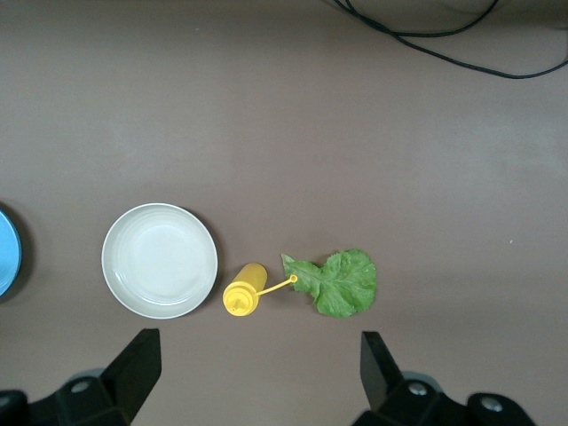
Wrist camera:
Along the tool axis, the leaf sits beyond the tool tip by 40.5cm.
The lateral offset of the leaf from the gripper fingertips is 10.9cm to the right.
